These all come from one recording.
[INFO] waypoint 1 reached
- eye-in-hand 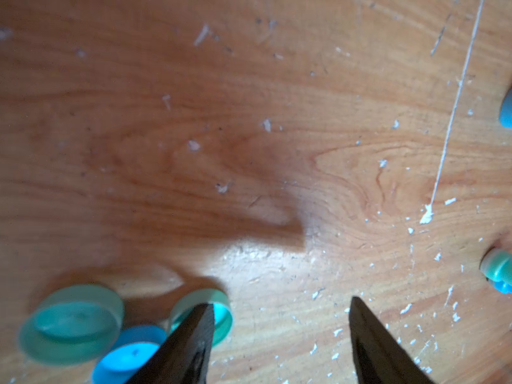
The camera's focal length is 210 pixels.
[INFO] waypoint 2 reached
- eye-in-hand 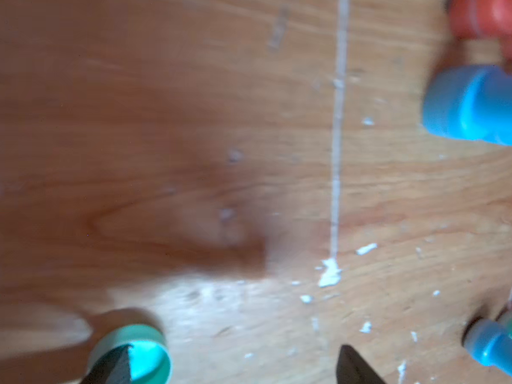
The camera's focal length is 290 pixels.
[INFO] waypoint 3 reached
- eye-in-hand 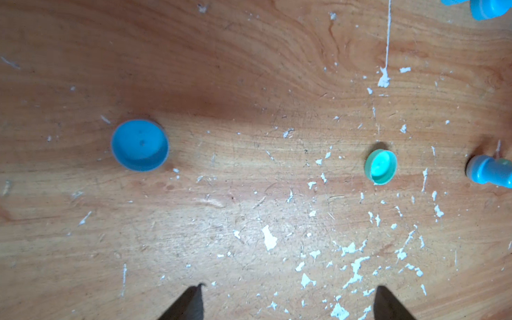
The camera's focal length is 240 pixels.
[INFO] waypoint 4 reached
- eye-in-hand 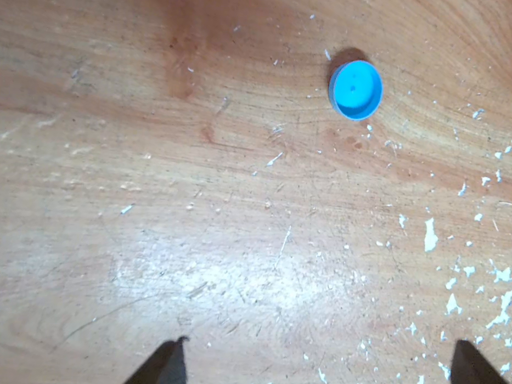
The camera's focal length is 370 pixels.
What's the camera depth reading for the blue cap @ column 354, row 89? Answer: 17.3 centimetres.
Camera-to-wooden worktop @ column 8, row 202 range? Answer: Estimated at 15.9 centimetres.
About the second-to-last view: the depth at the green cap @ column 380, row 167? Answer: Around 18.2 centimetres.
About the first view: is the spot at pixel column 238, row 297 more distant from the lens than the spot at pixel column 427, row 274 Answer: no
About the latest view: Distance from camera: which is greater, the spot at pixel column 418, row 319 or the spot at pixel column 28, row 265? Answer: The spot at pixel column 418, row 319, I'd say.
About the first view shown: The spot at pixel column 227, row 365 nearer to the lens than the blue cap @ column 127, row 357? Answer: no
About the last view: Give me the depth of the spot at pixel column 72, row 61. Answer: The camera is 14.8 centimetres from the spot at pixel column 72, row 61.
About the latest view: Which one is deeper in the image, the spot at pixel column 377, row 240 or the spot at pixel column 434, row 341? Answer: The spot at pixel column 434, row 341, it's more distant.
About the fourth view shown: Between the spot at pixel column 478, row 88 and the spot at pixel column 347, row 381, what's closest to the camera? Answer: The spot at pixel column 478, row 88 is nearer the lens.
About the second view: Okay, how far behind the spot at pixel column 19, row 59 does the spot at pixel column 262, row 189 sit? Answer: It's 3.9 centimetres deeper.
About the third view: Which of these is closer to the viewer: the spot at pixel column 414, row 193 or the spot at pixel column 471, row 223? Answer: The spot at pixel column 414, row 193 sits closer.
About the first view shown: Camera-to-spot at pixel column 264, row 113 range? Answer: That's 7.8 centimetres.
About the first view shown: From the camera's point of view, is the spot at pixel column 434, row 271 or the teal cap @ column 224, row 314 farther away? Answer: The spot at pixel column 434, row 271 is further.
